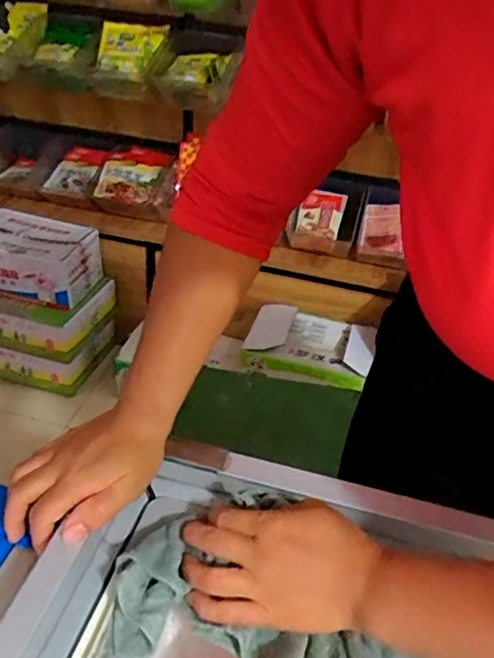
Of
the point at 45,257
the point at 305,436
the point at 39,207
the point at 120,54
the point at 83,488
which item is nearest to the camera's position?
the point at 83,488

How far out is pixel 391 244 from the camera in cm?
141.6

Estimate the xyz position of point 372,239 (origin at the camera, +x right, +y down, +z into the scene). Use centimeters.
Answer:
(34.2, -24.3, 144.3)

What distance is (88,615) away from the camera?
0.384 meters

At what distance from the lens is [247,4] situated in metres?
1.219

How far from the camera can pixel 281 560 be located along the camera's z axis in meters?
0.364

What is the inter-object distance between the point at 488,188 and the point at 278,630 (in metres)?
0.317

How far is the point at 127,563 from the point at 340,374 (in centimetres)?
101.7

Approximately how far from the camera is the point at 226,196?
397mm

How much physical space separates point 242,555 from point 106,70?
4.005 feet

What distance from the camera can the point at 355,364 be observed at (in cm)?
138.1

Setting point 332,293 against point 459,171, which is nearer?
point 459,171

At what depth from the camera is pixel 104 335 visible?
5.382 feet

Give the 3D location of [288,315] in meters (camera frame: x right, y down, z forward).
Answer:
(0.113, -0.036, 1.445)

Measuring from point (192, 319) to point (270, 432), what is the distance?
2.074 ft

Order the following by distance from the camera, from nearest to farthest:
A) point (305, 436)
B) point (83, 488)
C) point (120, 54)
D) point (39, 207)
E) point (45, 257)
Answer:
point (83, 488) < point (305, 436) < point (120, 54) < point (45, 257) < point (39, 207)

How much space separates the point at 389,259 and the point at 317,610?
3.890ft

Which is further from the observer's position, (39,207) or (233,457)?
(39,207)

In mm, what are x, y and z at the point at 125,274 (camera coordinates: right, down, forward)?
(-370, -165, 1620)

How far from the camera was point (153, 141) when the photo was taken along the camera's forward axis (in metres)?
1.576

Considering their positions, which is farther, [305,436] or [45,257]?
[45,257]

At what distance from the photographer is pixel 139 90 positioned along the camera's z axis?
1316 millimetres

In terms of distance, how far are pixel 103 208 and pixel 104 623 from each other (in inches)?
51.15
